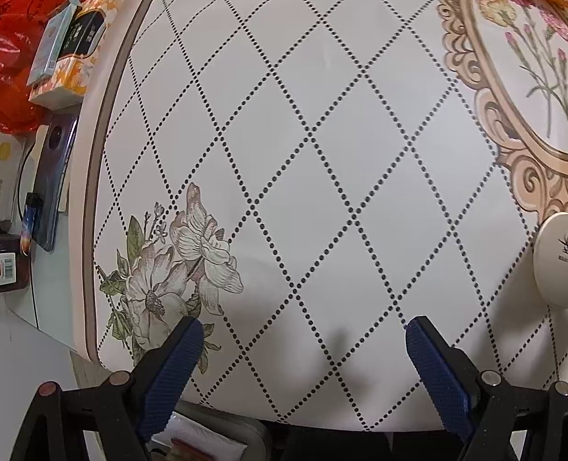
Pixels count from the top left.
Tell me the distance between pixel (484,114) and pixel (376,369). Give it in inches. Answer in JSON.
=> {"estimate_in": 8}
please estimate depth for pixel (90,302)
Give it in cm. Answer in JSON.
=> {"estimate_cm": 24}
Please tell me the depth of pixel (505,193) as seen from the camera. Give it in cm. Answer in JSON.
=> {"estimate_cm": 16}
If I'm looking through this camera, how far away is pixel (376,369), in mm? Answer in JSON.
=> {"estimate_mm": 179}
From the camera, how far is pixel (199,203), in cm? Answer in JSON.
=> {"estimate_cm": 21}
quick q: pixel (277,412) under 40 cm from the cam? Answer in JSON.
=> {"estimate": true}
